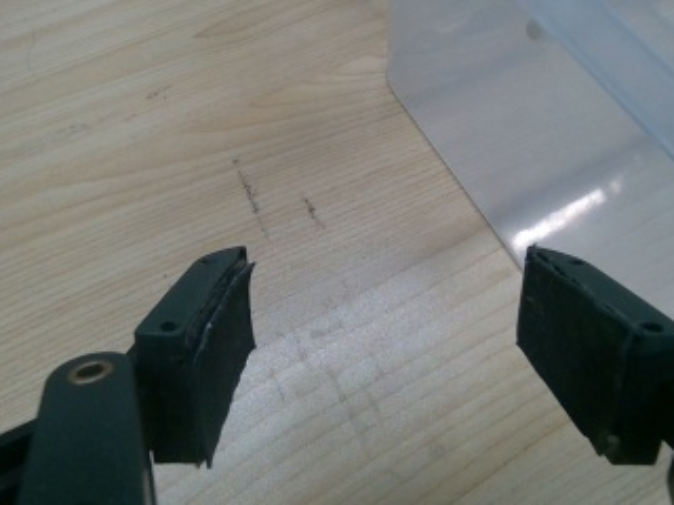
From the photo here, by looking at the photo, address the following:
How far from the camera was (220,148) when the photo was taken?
0.199m

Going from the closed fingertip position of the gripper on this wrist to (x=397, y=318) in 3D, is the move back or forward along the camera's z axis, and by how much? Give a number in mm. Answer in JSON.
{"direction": "forward", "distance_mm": 54}

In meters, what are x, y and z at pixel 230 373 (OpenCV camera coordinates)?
(-0.020, 0.023, 0.087)

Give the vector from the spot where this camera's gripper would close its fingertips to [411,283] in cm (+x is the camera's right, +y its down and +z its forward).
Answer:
(1.8, 0.5, 5.9)

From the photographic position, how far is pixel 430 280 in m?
0.172

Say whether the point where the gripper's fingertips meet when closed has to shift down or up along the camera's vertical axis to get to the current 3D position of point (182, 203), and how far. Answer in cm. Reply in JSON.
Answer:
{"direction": "up", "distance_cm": 2.7}

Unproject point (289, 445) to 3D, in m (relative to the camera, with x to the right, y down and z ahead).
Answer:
(-0.016, 0.064, 0.152)

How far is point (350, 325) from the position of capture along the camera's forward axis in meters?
0.167

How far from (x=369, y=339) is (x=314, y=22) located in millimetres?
162

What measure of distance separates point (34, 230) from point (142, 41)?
0.108 meters

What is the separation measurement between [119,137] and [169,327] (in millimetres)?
163

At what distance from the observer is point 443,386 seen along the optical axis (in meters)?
0.157

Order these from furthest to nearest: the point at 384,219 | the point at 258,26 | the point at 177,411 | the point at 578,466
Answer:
1. the point at 258,26
2. the point at 384,219
3. the point at 578,466
4. the point at 177,411

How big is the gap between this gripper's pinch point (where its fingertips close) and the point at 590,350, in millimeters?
49

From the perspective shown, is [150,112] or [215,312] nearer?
[215,312]

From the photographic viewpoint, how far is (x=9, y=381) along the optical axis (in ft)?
0.532

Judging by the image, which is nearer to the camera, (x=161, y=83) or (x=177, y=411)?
(x=177, y=411)

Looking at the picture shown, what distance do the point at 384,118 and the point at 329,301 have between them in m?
0.087

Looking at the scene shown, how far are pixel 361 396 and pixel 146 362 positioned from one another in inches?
3.96

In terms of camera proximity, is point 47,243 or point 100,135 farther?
point 100,135

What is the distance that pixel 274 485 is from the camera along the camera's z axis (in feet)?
0.482

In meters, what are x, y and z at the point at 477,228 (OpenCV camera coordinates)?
(0.055, -0.010, 0.180)

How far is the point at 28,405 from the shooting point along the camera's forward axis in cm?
15.9

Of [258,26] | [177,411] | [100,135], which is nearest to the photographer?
[177,411]

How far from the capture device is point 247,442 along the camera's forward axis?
5.99 inches

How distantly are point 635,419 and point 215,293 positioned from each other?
0.072 m

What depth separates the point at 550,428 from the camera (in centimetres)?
15.1
